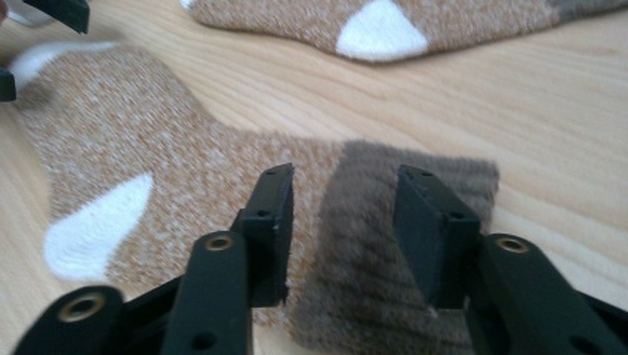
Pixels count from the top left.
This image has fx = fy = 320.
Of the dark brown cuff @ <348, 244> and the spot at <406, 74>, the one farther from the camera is the spot at <406, 74>.
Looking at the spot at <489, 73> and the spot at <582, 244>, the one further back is the spot at <489, 73>.
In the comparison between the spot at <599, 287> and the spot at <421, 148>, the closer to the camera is the spot at <599, 287>.
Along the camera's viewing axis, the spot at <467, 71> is 0.184 metres out.
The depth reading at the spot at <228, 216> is 0.136 metres.
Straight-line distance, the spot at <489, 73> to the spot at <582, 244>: 0.102 metres.
